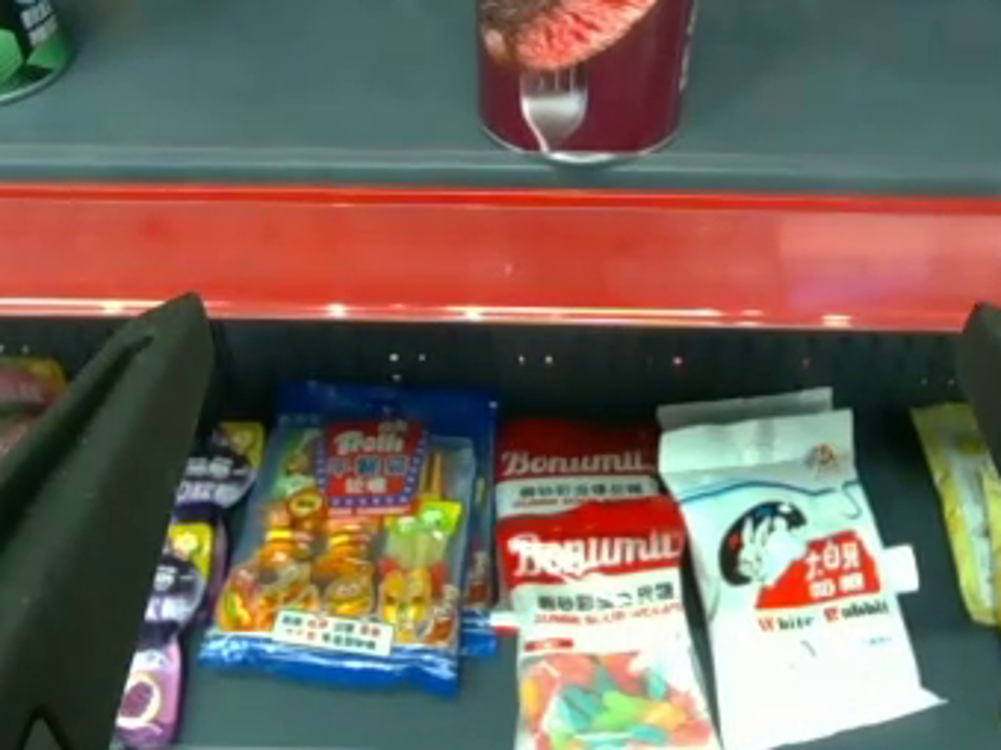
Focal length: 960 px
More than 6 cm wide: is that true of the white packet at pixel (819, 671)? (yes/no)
Yes.
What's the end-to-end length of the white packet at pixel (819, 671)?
21.0 cm.
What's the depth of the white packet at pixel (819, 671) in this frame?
59.5 cm.
